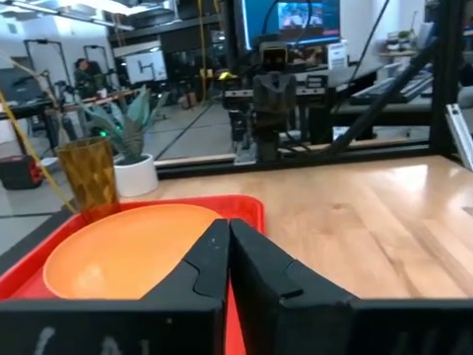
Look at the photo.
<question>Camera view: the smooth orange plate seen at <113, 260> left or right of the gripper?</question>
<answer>left</answer>
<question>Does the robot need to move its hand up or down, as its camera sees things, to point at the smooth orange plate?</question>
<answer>down</answer>
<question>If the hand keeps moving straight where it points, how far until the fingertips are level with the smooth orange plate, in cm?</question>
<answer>29.9</answer>
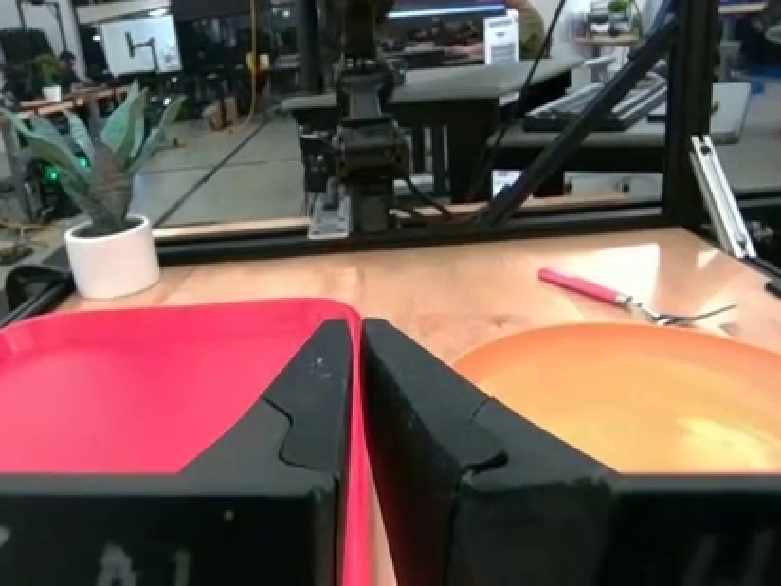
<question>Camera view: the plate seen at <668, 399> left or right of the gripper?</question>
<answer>right</answer>
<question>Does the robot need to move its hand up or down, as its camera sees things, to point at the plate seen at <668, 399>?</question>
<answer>down</answer>
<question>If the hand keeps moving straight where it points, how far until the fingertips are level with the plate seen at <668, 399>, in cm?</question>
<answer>24.8</answer>
